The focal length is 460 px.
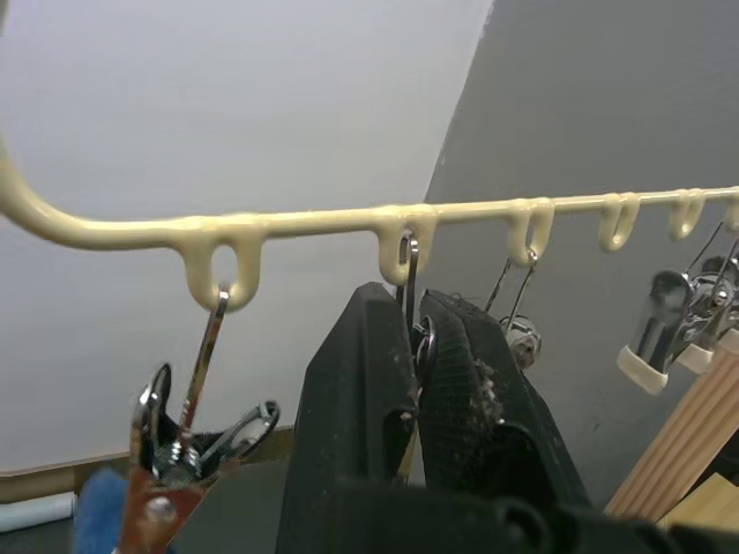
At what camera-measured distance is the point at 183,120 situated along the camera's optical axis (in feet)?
1.96

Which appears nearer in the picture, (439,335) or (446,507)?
(446,507)

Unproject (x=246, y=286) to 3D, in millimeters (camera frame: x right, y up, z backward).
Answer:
(-27, -2, -98)

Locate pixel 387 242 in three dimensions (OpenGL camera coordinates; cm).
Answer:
(0.4, 0.8, -10.3)

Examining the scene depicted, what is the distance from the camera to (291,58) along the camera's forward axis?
0.60 meters

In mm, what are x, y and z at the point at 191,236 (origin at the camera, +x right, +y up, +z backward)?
(-35, 8, -89)

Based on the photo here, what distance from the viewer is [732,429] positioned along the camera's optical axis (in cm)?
41.3

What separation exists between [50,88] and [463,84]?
0.61m

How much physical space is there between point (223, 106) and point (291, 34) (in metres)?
0.13

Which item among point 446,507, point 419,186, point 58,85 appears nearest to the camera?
point 446,507

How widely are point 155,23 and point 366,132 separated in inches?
13.53

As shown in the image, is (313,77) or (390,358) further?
(313,77)

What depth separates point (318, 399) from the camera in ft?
0.22

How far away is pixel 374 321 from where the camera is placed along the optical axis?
0.08m

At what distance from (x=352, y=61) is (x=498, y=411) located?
0.68 m

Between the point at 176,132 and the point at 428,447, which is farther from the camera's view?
the point at 176,132

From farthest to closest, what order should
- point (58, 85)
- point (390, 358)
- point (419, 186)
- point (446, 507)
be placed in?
point (419, 186) > point (58, 85) > point (390, 358) > point (446, 507)

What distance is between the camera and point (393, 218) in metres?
0.10

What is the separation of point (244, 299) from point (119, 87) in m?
0.57

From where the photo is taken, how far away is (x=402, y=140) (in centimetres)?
80.5

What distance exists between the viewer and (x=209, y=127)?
2.024ft

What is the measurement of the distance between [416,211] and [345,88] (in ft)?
2.10

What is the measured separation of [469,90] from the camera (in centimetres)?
78.7
